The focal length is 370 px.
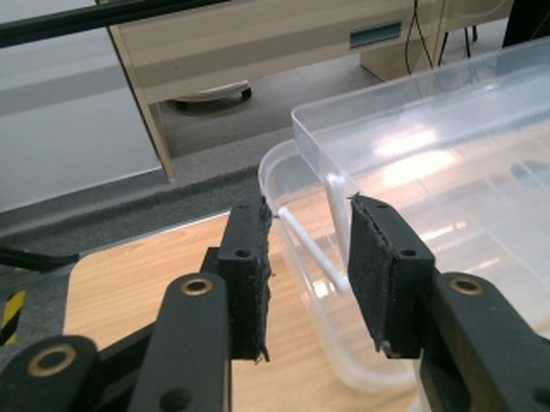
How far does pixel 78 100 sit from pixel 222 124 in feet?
2.245

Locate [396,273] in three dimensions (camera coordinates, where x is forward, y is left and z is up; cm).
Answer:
(7.6, -2.5, -1.4)

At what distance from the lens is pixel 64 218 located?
1.392 meters

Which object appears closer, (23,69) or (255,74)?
(23,69)

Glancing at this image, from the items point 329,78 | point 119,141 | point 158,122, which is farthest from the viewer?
point 329,78

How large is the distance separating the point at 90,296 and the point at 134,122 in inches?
40.29

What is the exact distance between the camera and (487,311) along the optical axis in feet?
0.203

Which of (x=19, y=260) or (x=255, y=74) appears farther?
(x=255, y=74)

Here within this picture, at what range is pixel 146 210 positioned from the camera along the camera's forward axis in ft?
4.546

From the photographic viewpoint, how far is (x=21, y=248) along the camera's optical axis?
1.305 metres

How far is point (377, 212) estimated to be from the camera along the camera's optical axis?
0.316 feet

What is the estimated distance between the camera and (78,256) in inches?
48.48

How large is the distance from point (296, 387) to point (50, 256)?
1176mm

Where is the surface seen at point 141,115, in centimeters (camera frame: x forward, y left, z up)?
(129.2, 46.4, 31.4)

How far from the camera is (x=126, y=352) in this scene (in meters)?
0.066

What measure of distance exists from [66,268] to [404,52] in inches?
62.36

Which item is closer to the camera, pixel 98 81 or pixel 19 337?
pixel 19 337

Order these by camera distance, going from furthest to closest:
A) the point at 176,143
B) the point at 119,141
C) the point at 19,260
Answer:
the point at 176,143 > the point at 119,141 > the point at 19,260

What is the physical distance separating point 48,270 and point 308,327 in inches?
45.53

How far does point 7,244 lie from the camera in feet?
4.341

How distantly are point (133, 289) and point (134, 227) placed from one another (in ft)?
3.300

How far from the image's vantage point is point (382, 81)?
1.883 meters

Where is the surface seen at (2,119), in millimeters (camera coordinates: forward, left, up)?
(1149, 851, 271)
